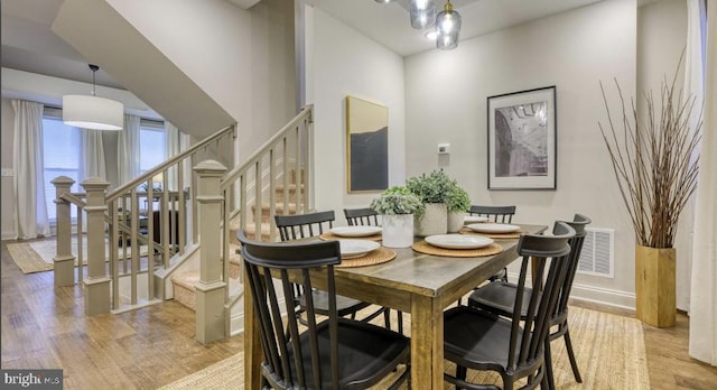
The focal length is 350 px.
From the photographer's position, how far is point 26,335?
2.34m

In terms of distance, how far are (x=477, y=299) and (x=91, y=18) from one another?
3518 millimetres

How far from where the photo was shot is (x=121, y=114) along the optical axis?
4.03 m

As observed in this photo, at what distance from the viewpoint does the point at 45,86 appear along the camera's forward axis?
596cm

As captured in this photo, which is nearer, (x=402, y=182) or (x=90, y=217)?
(x=90, y=217)

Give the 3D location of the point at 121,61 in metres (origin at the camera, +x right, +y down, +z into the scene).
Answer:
(-2.18, -1.23, 3.19)

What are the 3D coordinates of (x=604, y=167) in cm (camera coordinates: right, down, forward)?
(207, -23, 292)

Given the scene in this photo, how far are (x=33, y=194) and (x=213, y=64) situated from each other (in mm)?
5548

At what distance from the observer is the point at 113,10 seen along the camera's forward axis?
107 inches

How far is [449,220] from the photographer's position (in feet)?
6.19

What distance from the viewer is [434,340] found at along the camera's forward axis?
3.42ft

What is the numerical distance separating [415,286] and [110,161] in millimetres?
8345

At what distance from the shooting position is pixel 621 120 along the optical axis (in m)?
2.83

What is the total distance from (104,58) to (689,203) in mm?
5040

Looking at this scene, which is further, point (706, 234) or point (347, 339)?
point (706, 234)

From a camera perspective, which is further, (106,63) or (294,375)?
(106,63)

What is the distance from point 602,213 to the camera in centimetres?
294

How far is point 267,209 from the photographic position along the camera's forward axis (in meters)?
3.62

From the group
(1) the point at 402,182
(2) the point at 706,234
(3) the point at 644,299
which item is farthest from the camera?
(1) the point at 402,182

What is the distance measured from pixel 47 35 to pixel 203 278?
3265 mm

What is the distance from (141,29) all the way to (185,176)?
13.5 feet

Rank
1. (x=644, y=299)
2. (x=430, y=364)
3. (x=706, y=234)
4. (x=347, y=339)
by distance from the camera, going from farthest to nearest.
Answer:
(x=644, y=299) → (x=706, y=234) → (x=347, y=339) → (x=430, y=364)

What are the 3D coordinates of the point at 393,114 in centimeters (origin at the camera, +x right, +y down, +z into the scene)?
(41, -92, 401)
